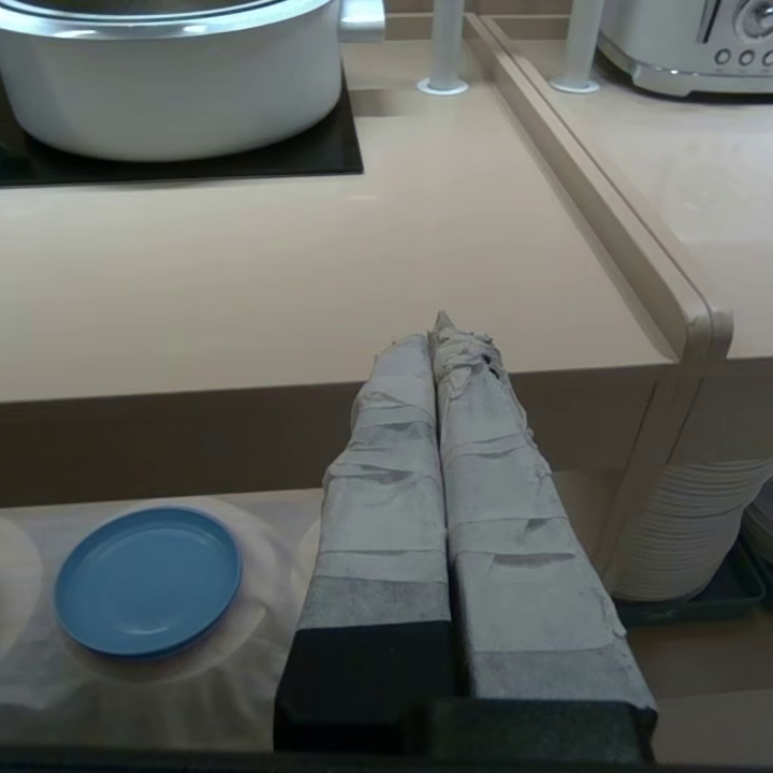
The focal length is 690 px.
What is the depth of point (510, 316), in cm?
42.9
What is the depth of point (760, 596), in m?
0.782
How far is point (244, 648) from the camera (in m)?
0.699
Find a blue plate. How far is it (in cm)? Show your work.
Location: (150, 575)
Edges: (57, 582), (239, 582)
Span in the image = 239 - 57 = 182 px
Real span ≈ 19.2 cm
Depth = focal length × real span / span in the image = 690 × 19.2 / 182 = 72.8 cm
